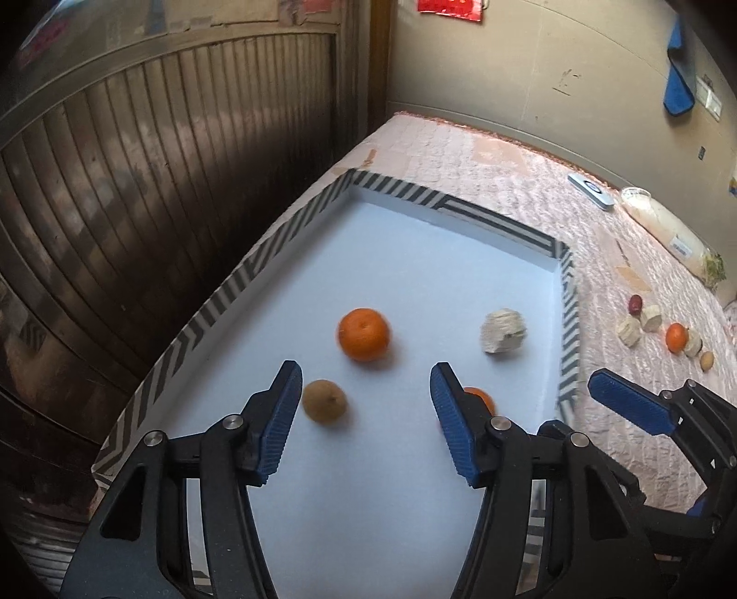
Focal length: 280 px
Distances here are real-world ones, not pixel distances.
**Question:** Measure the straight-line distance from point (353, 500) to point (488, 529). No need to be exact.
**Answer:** 0.11 m.

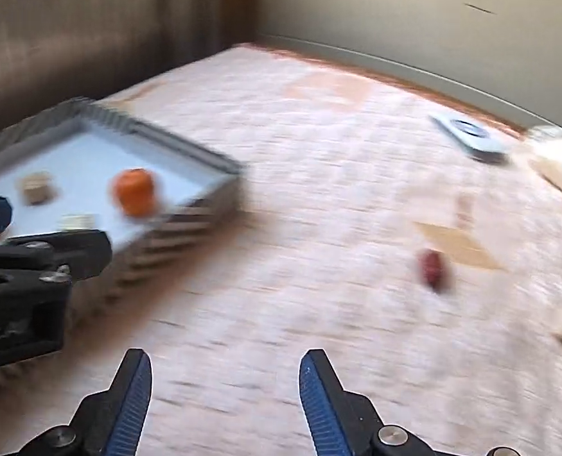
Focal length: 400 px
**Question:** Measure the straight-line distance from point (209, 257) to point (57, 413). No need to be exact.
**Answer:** 0.13 m.

